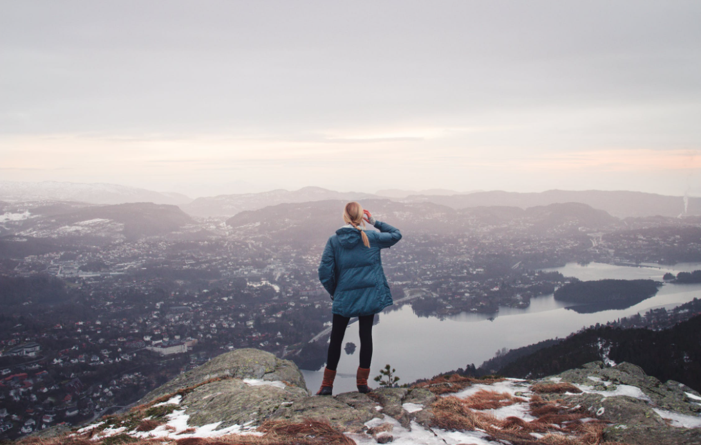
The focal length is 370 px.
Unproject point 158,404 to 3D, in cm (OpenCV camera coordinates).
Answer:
(-274, 260, 524)

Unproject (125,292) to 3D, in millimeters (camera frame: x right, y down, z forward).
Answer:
(-30283, 9415, 49688)

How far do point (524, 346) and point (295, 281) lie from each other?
122 ft

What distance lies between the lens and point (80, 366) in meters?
27.5

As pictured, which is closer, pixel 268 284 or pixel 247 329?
pixel 247 329

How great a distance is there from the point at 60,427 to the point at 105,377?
84.9ft

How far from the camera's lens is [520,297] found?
179 feet

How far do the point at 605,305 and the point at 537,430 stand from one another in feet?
190

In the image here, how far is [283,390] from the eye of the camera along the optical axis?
17.4 ft

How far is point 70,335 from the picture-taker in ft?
109

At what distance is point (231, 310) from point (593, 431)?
146ft

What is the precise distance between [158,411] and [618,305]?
60.7m

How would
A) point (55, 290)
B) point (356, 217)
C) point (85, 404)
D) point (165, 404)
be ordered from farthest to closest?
point (55, 290) > point (85, 404) > point (165, 404) > point (356, 217)

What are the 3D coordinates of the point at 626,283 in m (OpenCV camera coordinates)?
(42.86, 9.56, 57.34)

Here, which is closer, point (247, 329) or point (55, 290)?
point (247, 329)

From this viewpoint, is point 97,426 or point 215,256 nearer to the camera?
point 97,426

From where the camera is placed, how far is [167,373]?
87.8 ft

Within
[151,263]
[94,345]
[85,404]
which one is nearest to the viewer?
[85,404]

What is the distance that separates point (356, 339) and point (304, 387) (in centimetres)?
3125

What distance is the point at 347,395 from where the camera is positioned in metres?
4.49

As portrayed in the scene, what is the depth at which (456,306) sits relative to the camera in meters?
51.0

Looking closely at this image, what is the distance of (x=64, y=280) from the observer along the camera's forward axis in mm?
54625

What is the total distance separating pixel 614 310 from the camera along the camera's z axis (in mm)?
48625
